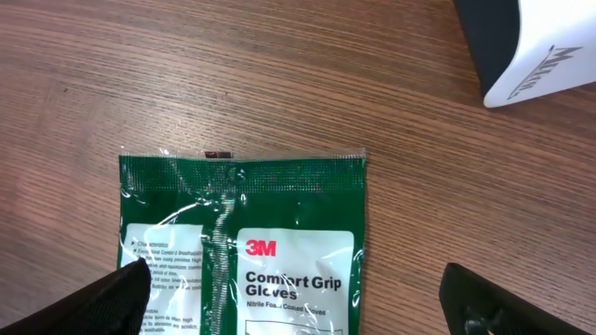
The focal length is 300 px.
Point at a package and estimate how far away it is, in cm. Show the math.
Pixel: (243, 224)
Edge pixels: (120, 242), (363, 242)
Size in the image = 363 - 120 = 243 px
Actual size ≈ 13.7 cm
Distance = focal length × actual size / size in the image = 300 × 13.7 / 243 = 16.9 cm
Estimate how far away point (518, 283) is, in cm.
14.9
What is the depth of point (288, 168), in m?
0.16
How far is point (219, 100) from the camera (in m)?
0.18
